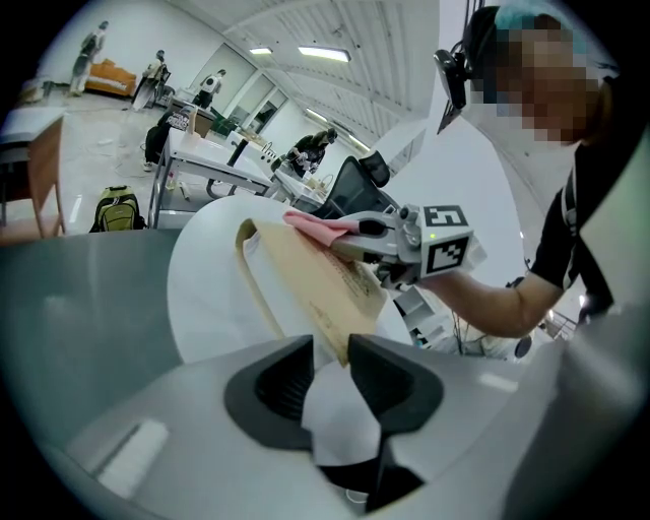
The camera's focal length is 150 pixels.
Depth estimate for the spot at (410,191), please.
250.3 centimeters
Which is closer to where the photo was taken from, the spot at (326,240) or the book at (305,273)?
the book at (305,273)
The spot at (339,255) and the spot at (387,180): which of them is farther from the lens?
the spot at (387,180)
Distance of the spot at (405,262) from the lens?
18.2 centimeters
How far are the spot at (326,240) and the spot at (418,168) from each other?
327.6 centimeters
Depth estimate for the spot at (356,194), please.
125.3 centimeters
